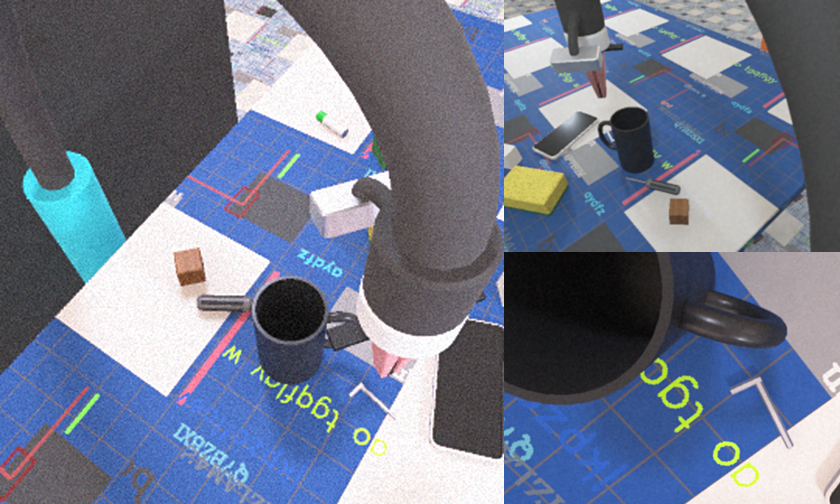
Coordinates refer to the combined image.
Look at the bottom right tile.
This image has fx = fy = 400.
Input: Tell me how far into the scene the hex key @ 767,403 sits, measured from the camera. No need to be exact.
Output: ~214mm
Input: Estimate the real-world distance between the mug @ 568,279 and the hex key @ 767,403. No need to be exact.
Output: ~117mm
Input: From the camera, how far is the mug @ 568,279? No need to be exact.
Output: ~195mm
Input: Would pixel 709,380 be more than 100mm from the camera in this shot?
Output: yes
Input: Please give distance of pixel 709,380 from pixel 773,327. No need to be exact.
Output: ~96mm
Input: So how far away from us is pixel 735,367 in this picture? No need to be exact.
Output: ~217mm
